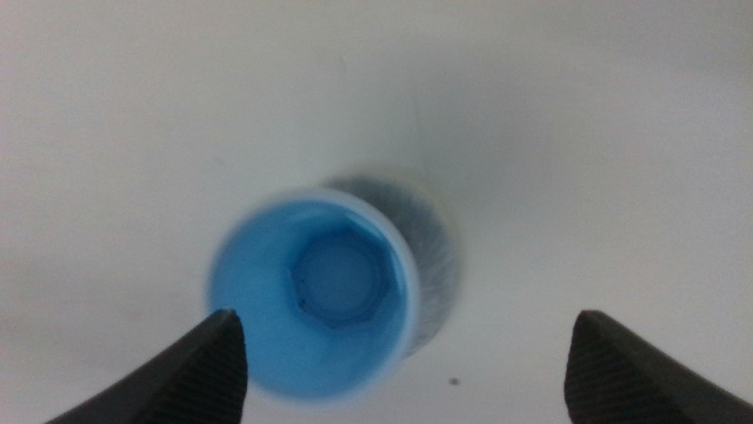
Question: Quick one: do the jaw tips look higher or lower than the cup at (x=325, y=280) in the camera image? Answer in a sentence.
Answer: In the camera image, the jaw tips appear lower than the cup at (x=325, y=280).

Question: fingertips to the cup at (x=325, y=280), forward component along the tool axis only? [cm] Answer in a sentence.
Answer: Looking down the gripper's axis, the fingertips are behind the cup at (x=325, y=280) by 12.4 centimeters.

